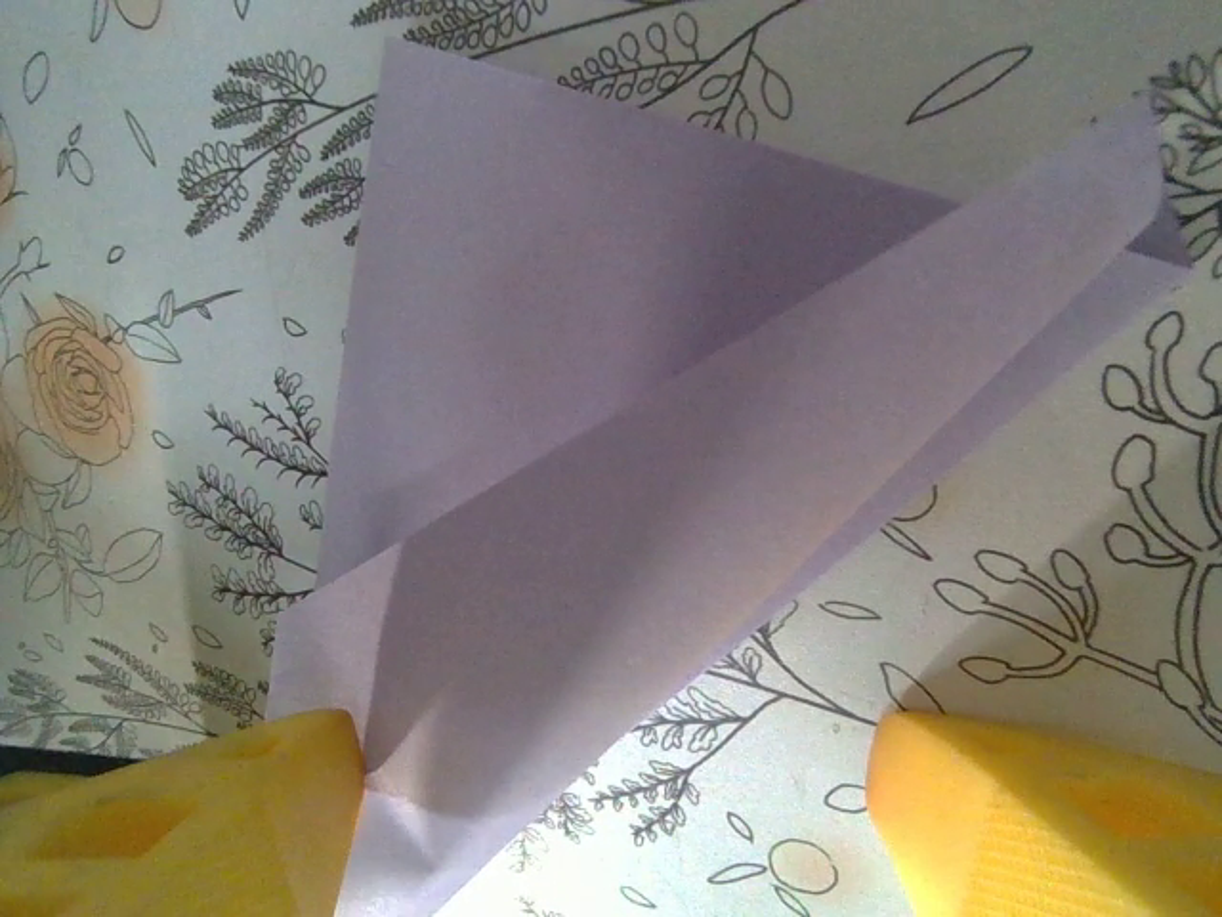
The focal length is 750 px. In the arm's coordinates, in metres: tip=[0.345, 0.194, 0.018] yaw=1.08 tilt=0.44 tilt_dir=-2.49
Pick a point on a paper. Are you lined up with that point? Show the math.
Paper: at (638, 430)
Going straight down, the gripper lands at: (633, 731)
Error right in the image ≈ 0.001 m
Error up in the image ≈ 0.040 m
Image right, in the arm's axes = (cos(yaw), sin(yaw)) = (cos(1.08), sin(1.08)) = (0.471, 0.882)
Image up, in the arm's axes = (-sin(yaw), cos(yaw)) = (-0.882, 0.471)
Move = error right × image right + error up × image up = 0.001 × (0.471, 0.882) + 0.040 × (-0.882, 0.471) = (-0.035, 0.020) m
Goal = tip + move = (0.345, 0.194) + (-0.035, 0.020) = (0.310, 0.214) m
Length of the move = √((-0.035)² + 0.020²) = 0.040 m
Lined up (within 0.02 m)? 0.040 ≥ 0.02, so no
